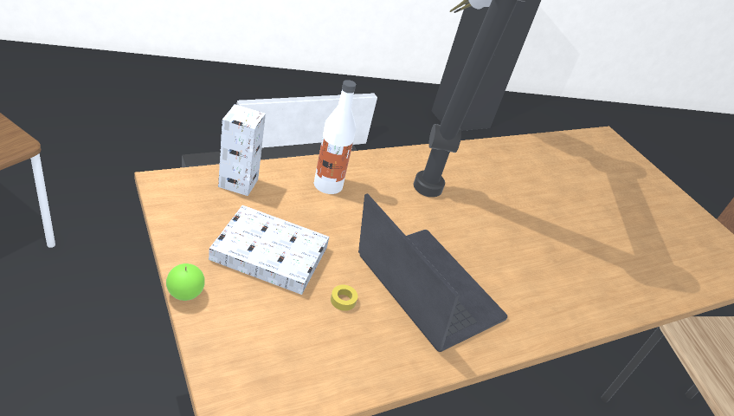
Judging by eye, the box at (x=241, y=149) is 1.4m from the camera.
In this photo, of the spot at (x=466, y=73) and the laptop at (x=425, y=281), the more distant one is the spot at (x=466, y=73).
The camera sees the spot at (x=494, y=318) at a depth of 1.3m.
Straight-line distance, the box at (x=241, y=149) to the laptop at (x=425, y=281): 0.5m.
As the crow flies, the spot at (x=29, y=298) to the bottle at (x=337, y=144) is 1.3m.
The additional distance from the camera to the spot at (x=29, y=298), beyond the spot at (x=172, y=235), is 0.8m.
Of the bottle at (x=337, y=144) and the spot at (x=47, y=400), the more distant from the viewpoint is the spot at (x=47, y=400).
The z-distance from the camera to the spot at (x=200, y=257) is 1.3m.
